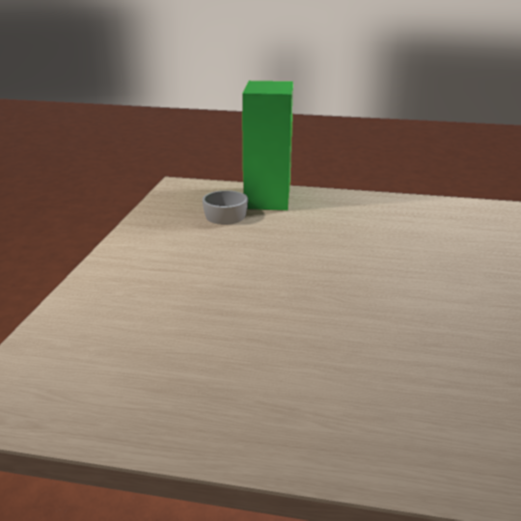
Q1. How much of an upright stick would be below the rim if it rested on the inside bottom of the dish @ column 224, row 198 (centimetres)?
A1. 2.9

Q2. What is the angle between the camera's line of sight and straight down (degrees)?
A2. 61

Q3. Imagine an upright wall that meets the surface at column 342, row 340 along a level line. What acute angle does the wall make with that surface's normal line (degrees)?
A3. 0

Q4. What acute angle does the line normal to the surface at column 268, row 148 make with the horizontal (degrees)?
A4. 0

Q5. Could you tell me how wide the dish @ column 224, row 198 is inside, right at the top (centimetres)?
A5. 7.1

